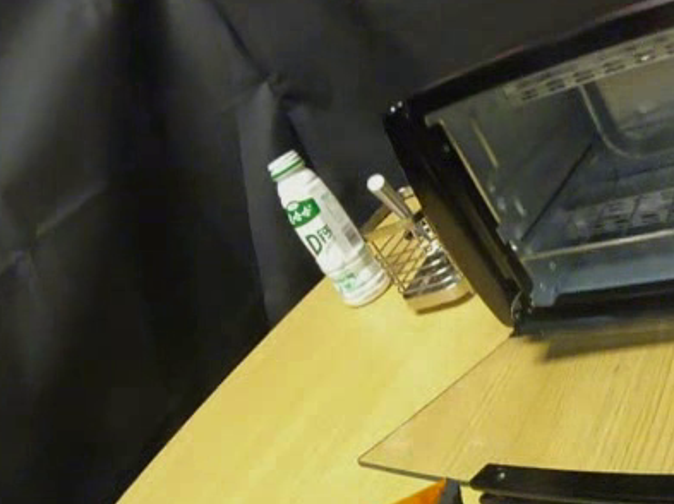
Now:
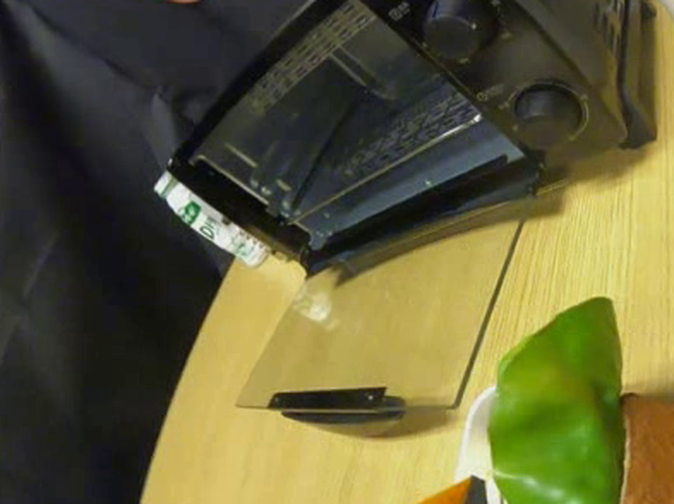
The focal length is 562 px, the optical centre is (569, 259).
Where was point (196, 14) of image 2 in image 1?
[346, 7]
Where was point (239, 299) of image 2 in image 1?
[316, 341]
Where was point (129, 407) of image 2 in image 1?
[103, 415]
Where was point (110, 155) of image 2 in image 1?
[195, 124]
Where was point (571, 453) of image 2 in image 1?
out of view
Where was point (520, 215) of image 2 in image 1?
out of view
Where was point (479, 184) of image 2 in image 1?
out of view
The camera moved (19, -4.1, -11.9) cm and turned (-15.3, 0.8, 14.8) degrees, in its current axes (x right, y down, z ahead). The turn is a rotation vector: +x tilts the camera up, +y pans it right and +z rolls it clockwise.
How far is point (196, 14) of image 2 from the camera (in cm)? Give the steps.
Match in image 1: (346, 7)
Lens distortion: too large to triangulate
Estimated depth ≈ 72.2 cm
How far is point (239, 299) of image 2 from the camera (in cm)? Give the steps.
Match in image 1: (316, 341)
Lens distortion: too large to triangulate
Estimated depth ≈ 62.2 cm
